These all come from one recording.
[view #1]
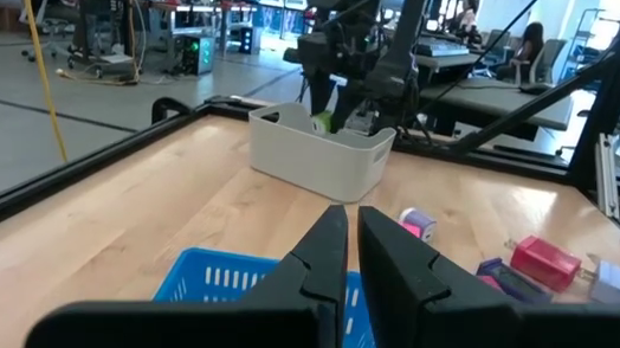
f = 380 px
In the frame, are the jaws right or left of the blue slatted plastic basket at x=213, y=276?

Right.

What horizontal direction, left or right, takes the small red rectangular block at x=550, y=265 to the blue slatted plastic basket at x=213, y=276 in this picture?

Left.

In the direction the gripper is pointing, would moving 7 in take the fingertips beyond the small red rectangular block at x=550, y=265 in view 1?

No.

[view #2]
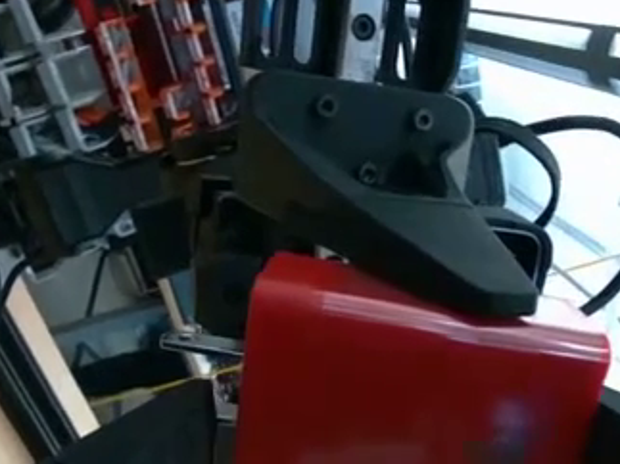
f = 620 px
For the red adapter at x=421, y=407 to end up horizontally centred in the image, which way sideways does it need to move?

Left.

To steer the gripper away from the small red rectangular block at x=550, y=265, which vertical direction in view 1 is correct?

Up.

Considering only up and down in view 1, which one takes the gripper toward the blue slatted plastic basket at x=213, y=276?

Down.

